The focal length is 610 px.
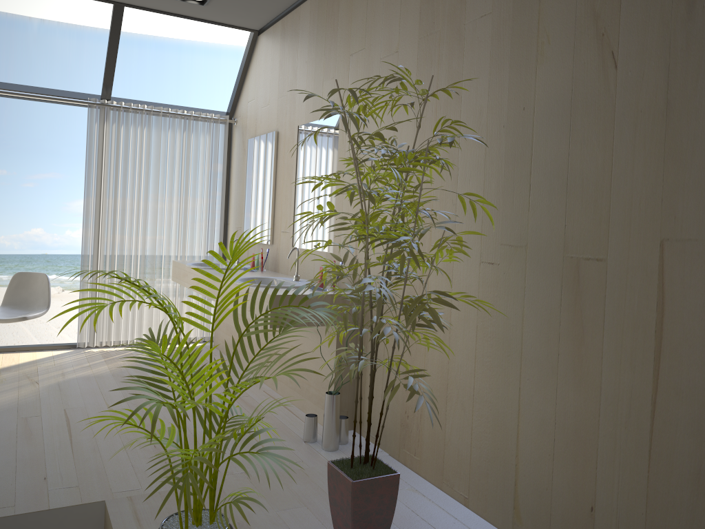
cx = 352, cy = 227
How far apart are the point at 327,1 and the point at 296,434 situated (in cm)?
270

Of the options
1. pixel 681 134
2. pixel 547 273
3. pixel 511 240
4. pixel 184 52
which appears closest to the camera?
pixel 681 134

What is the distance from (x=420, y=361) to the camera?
291cm

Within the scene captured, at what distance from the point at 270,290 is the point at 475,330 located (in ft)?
4.24

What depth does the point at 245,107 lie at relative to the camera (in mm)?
5400

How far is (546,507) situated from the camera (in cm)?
219

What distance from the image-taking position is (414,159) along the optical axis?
2.11 metres

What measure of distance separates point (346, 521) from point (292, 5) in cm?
356

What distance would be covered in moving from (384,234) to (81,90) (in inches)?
563

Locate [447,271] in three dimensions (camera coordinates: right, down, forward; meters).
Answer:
(0.43, 0.20, 2.75)

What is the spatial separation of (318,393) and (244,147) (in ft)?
8.47

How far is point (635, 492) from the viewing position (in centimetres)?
188

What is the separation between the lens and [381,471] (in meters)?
2.22

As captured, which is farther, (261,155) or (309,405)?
(261,155)

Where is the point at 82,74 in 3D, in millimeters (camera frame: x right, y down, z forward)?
(-6387, -3635, 14406)

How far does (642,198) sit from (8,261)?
1484cm

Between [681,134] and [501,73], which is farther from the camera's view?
[501,73]

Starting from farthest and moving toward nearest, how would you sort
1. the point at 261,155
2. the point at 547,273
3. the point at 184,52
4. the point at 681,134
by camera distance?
the point at 184,52, the point at 261,155, the point at 547,273, the point at 681,134

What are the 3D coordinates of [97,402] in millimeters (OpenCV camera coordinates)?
(-1560, 1068, 3728)

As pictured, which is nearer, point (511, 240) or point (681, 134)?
point (681, 134)

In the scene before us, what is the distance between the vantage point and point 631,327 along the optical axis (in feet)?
6.28

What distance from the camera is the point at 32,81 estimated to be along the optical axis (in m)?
14.0

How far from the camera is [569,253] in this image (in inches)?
84.2
